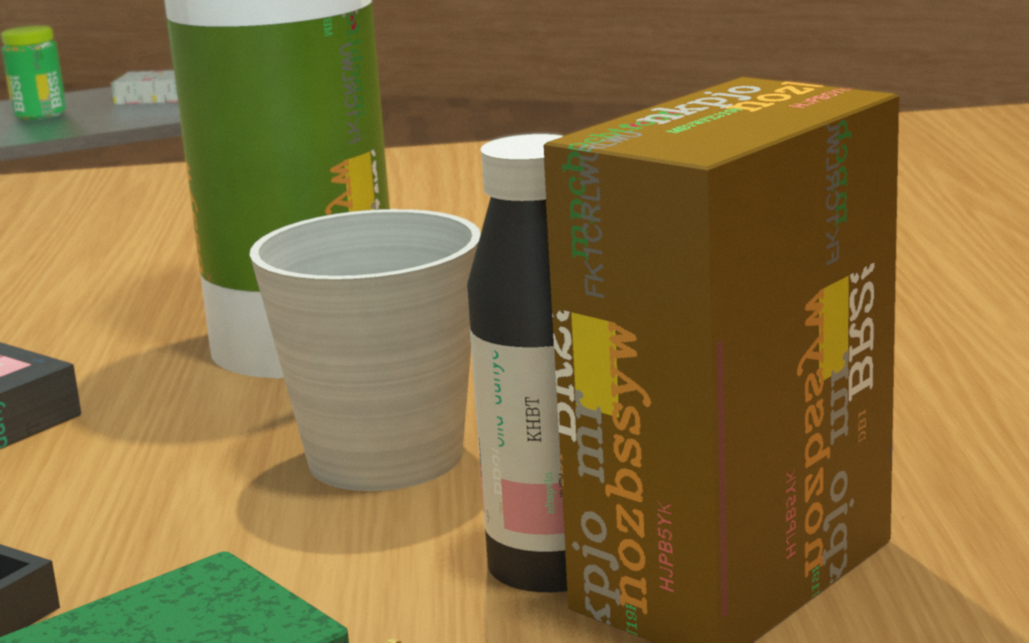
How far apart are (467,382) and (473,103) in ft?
11.781

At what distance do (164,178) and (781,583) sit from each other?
26.50 inches

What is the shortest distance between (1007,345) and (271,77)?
0.333 meters

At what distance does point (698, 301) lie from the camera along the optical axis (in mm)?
455

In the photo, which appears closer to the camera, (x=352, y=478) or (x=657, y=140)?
(x=657, y=140)

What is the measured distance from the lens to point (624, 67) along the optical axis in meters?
4.033

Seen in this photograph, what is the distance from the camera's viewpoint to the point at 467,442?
2.154 ft

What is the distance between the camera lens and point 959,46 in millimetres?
3694

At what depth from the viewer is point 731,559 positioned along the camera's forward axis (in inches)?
19.09

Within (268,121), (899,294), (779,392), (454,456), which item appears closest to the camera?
(779,392)

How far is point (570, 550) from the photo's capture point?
0.519 meters

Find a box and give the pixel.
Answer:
(723, 353)

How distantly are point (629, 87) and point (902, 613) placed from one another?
3596 mm

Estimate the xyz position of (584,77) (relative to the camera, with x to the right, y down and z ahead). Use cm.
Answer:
(17.2, -59.7, 408.5)

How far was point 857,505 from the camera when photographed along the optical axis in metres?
0.536

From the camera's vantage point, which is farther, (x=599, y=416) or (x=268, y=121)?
(x=268, y=121)

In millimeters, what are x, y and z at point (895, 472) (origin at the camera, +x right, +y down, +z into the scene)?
(139, 55, 608)

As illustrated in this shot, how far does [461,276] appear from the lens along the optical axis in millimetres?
600
